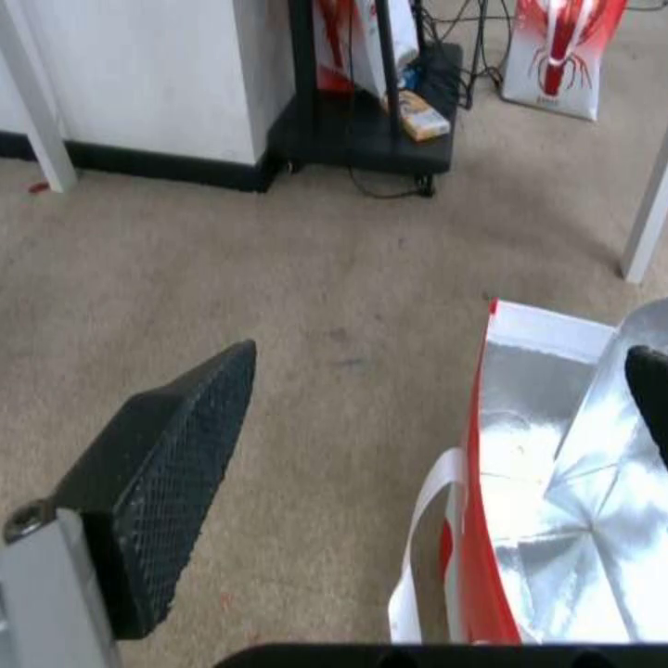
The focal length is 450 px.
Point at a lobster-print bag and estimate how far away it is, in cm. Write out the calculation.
Location: (561, 35)
Edge pixels: (512, 37), (601, 58)
Apparent size = √((601 - 512)² + (58 - 37)²) = 91 px
True size ≈ 24.7 cm
Depth = focal length · true size / apparent size = 450 · 24.7 / 91 = 122.1 cm
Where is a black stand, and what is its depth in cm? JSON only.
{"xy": [326, 128], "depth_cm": 102.0}
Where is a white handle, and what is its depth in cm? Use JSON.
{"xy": [450, 469], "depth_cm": 29.0}
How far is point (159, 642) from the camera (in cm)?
44.9
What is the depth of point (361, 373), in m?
0.687
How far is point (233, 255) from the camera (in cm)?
84.4
